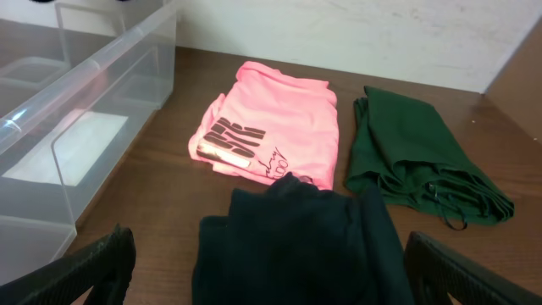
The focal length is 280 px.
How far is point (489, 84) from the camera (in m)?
0.631
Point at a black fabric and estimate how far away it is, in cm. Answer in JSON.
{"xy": [301, 248], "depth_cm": 24.2}
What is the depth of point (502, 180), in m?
0.400
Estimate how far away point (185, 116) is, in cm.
39.5
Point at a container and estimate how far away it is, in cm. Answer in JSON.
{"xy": [80, 97], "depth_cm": 19.8}
